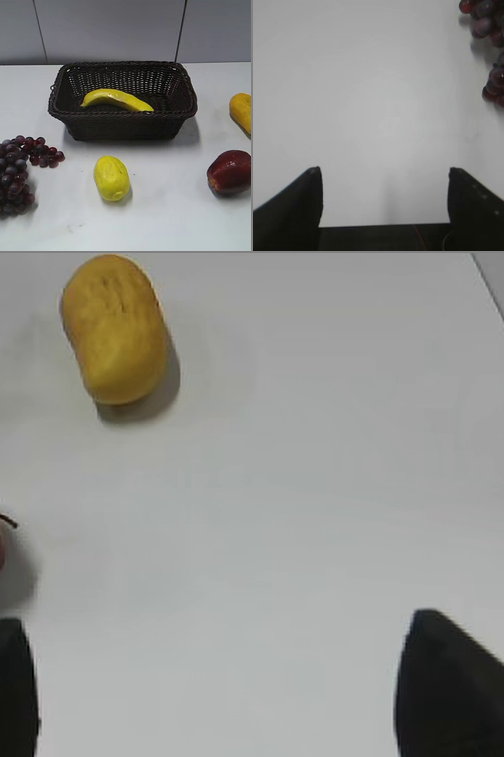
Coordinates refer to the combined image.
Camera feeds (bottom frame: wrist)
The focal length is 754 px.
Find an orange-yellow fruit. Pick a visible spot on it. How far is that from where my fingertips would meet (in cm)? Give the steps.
Where the fingertips would meet: at (223, 677), depth ≈ 12.1 cm
Orange-yellow fruit: at (115, 327), depth ≈ 46.3 cm
Ahead = object depth − fingertip depth = 46.3 − 12.1 = 34.2 cm
Right of the fingertips ≈ -6.9 cm
Down from the fingertips ≈ -14.3 cm
Distance = √(ahead² + right² + down²) = √(34.2² + (-6.9)² + (-14.3)²) = 37.7 cm
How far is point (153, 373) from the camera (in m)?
0.469
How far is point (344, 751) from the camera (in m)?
0.348
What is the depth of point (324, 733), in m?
0.353
